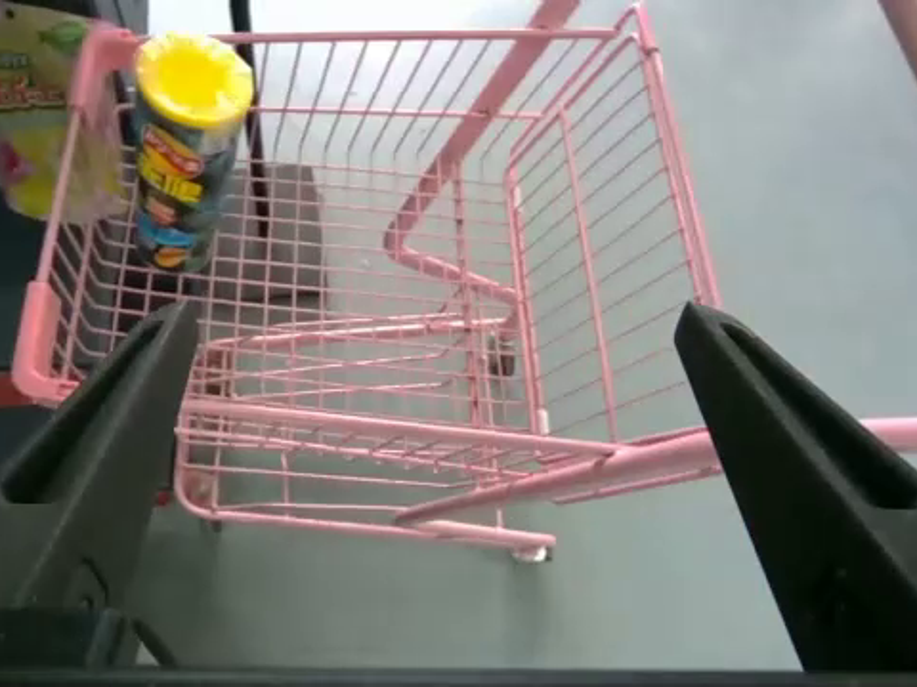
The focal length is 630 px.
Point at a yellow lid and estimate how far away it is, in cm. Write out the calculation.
Position in the image: (193, 75)
Edge pixels: (136, 75), (252, 87)
Span in pixels = √((252 - 136)² + (87 - 75)²) = 117 px
Physical span ≈ 6.7 cm
Depth = focal length · physical span / span in pixels = 630 · 6.7 / 117 = 36.1 cm
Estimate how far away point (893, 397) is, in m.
1.395
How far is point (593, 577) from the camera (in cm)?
113.3
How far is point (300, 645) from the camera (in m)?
1.013
